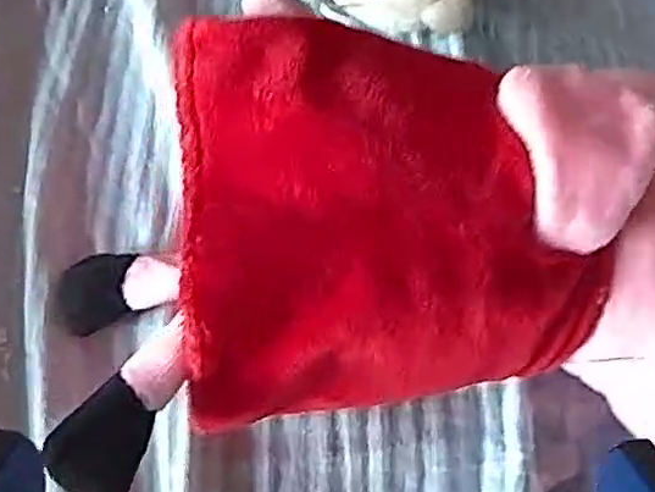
The span of the red dress from edge to edge is 7.7 cm.
The red dress has a depth from the camera of 16.1 cm.
